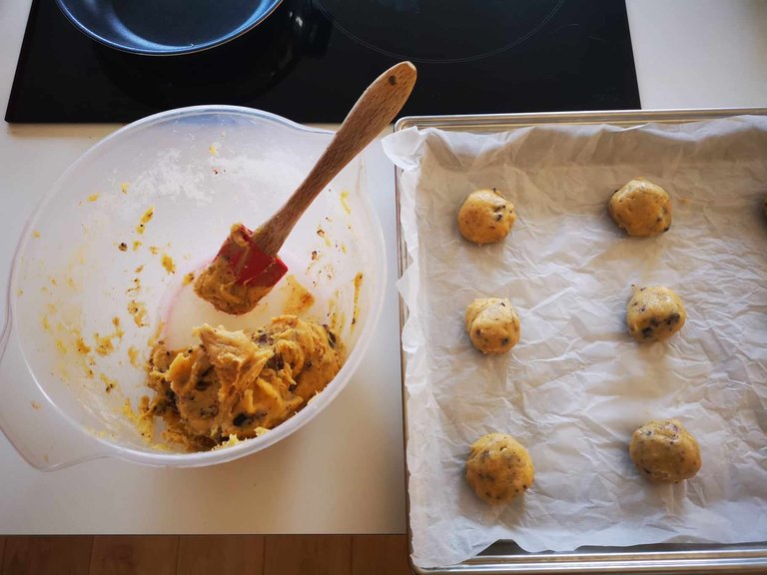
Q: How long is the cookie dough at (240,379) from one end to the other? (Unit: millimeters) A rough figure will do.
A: 142 mm
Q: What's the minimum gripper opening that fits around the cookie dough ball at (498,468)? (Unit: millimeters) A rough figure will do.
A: 47 mm
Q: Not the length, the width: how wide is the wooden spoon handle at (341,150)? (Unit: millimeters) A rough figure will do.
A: 18 mm
